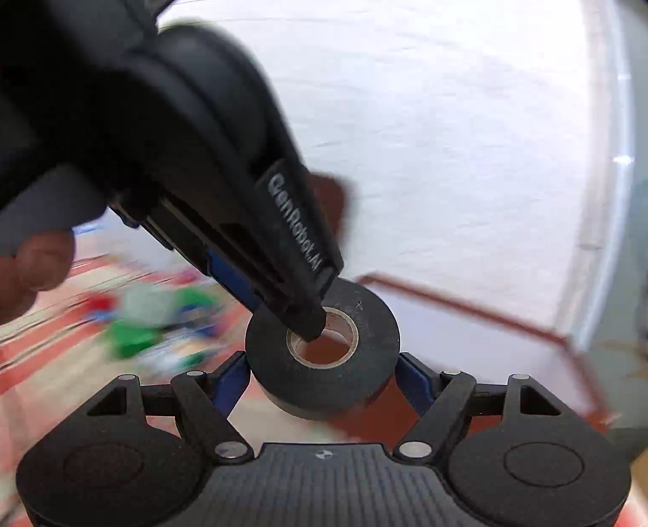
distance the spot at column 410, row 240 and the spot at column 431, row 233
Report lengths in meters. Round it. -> 0.04 meters.
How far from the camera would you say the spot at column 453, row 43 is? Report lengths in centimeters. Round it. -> 45 centimeters.
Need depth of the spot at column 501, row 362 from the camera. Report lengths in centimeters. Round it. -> 34 centimeters.
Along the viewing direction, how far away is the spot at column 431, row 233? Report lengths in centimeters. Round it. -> 53 centimeters.
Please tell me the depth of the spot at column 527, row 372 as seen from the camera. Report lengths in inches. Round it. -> 13 inches.
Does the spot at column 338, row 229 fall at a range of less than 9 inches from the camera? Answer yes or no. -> No.
